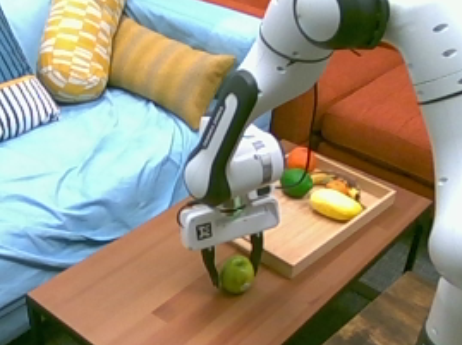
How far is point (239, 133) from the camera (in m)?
1.037
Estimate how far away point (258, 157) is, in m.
1.136
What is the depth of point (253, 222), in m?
1.313
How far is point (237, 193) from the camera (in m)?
1.131
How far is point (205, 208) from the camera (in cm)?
127.9
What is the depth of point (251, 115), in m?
1.019
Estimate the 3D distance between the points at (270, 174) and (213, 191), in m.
0.113
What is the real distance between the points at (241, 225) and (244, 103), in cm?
35.0
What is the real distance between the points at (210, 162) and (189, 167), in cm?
5.3
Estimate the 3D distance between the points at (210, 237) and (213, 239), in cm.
0.8
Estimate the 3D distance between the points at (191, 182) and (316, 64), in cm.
28.5
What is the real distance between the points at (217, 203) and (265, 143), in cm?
13.3
